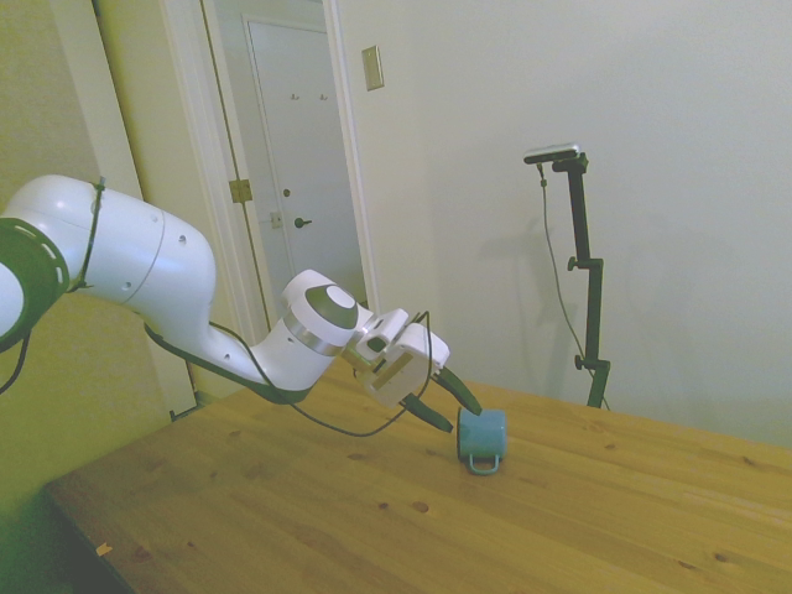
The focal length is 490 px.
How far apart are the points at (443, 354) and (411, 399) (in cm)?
14.2
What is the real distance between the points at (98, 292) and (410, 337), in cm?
39.3
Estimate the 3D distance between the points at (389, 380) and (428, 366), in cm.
9.6
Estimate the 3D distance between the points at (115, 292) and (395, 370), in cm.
41.6
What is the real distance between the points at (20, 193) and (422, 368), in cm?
51.5
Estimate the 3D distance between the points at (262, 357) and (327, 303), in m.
0.118
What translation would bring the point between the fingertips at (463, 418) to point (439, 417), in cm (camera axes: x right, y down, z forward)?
-3.5, 0.5, 3.0
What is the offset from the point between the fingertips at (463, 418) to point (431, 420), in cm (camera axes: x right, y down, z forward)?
-5.0, 0.8, 2.4
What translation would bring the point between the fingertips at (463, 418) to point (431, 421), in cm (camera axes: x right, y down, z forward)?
-5.0, 1.1, 2.6
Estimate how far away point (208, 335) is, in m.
0.578
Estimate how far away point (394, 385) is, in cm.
78.9
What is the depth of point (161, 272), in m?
0.479
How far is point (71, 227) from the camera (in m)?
0.427
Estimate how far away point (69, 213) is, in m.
0.427
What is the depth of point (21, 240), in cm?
37.4
